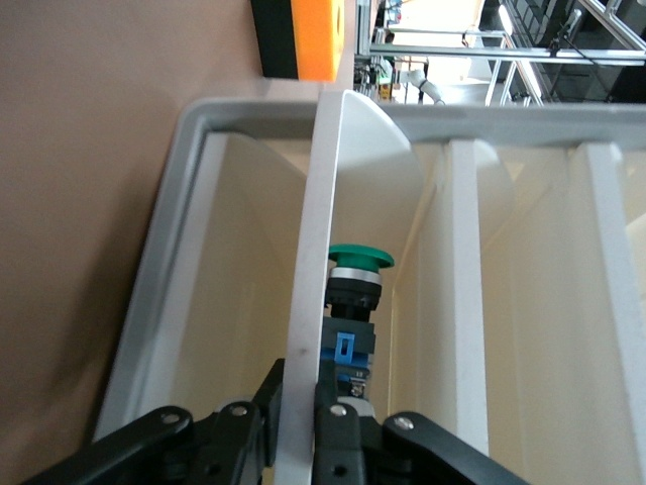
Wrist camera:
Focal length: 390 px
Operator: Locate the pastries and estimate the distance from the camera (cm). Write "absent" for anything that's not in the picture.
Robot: absent
Operator: Point to the green-capped button. Write "absent" for anything that's not in the picture.
Robot: (357, 258)
Operator: distance camera the spot at (572, 202)
Tell me briefly.
Robot: Estimated at 20.5 cm.
